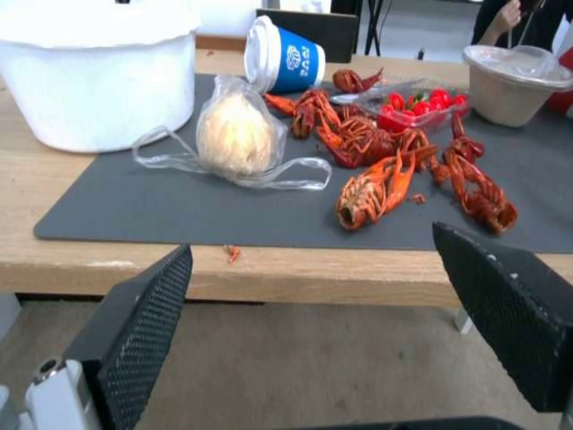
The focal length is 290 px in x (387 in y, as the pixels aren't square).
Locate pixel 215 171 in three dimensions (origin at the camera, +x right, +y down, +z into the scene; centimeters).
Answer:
(-6.9, -3.8, 29.0)

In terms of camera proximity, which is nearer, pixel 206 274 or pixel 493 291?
pixel 493 291

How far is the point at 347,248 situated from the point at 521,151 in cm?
31.9

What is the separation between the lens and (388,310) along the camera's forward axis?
1.239 meters

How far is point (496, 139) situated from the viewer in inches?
16.32

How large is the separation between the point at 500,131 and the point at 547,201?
0.546 ft

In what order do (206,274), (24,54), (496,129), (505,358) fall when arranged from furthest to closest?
(496,129) → (24,54) → (206,274) → (505,358)

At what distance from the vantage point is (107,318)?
0.079 meters

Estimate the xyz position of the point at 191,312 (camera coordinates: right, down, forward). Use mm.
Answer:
(-371, 269, 1161)

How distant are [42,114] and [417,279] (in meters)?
0.371

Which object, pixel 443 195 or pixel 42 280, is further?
pixel 443 195

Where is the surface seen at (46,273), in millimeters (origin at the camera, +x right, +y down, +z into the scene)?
(-178, 29, 216)

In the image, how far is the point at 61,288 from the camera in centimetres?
22.1

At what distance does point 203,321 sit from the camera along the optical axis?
1.129 metres

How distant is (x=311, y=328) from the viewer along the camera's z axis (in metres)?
1.138

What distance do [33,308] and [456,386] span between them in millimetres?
1639

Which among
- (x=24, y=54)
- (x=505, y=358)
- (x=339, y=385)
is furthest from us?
(x=339, y=385)

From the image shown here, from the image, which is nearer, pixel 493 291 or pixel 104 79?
pixel 493 291

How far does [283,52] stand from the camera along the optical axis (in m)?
0.446

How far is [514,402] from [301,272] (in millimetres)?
1217

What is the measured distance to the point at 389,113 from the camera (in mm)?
383

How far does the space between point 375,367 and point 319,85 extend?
832mm

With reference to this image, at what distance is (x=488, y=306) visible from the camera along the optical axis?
8.9cm
